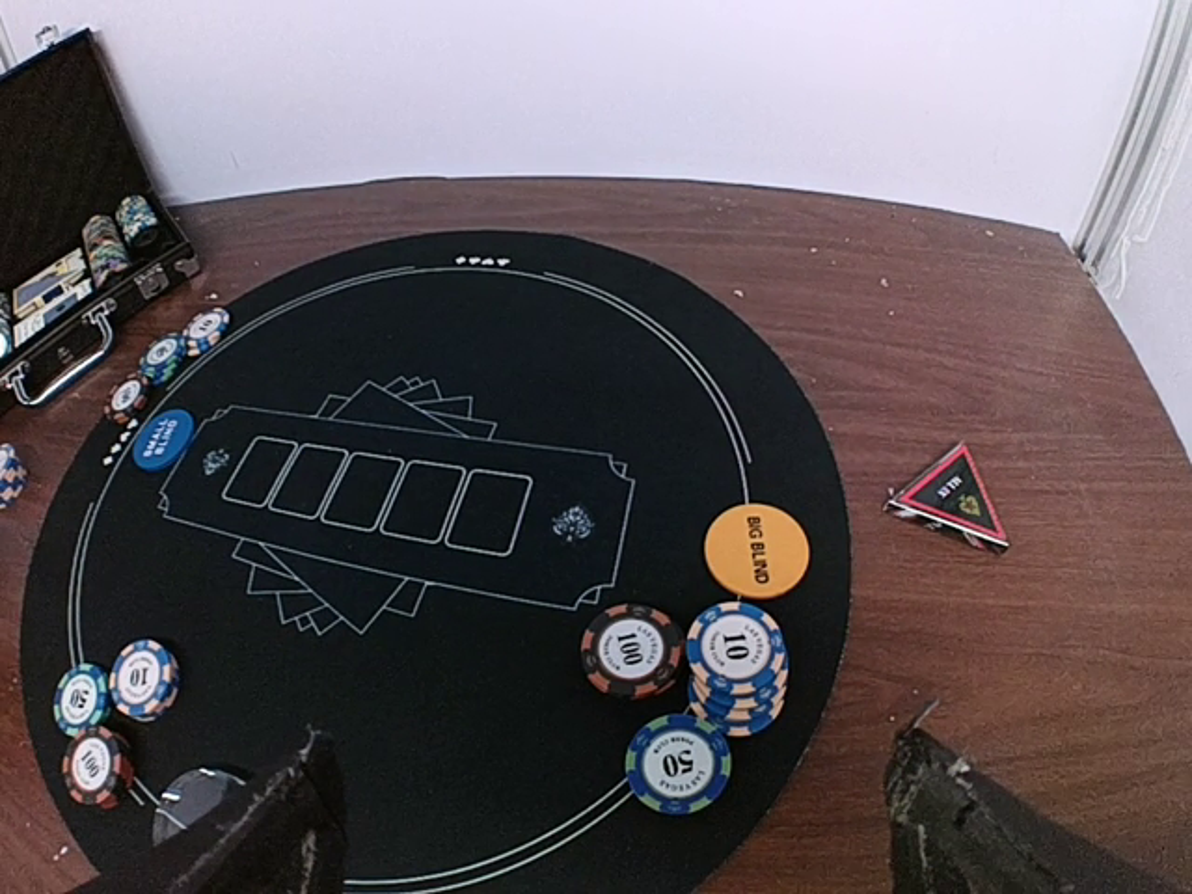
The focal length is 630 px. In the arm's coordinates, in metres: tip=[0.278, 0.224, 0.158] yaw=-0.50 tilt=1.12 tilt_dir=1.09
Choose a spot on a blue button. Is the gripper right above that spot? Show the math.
Blue button: at (168, 433)
Spot straight below the gripper: (634, 843)
Offset right in the picture ≈ -0.289 m
Offset up in the picture ≈ 0.209 m
Picture right, in the arm's axes = (cos(yaw), sin(yaw)) = (cos(-0.50), sin(-0.50)) = (0.878, -0.479)
Picture up, in the arm's axes = (-sin(yaw), cos(yaw)) = (0.479, 0.878)
Move = offset right × picture right + offset up × picture up = -0.289 × (0.878, -0.479) + 0.209 × (0.479, 0.878) = (-0.154, 0.322) m
Goal = tip + move = (0.278, 0.224) + (-0.154, 0.322) = (0.124, 0.546) m
Distance to move = √((-0.154)² + 0.322²) = 0.357 m
Lined up (within 0.02 m)? 0.357 ≥ 0.02, so no
